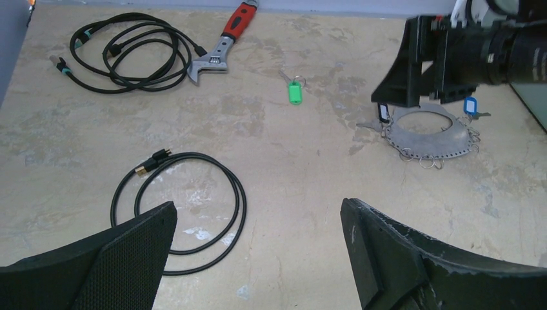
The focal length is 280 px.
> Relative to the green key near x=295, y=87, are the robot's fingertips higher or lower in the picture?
lower
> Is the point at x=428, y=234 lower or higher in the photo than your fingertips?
lower
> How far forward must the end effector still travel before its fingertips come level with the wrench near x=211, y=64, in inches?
14
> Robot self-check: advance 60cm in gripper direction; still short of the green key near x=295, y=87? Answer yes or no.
no
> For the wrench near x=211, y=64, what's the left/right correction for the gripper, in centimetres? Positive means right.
-11
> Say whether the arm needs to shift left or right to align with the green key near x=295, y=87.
right
